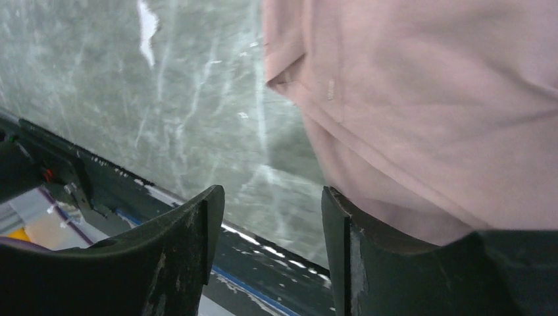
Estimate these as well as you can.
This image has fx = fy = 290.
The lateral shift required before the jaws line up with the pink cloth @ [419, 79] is 6 cm to the right.
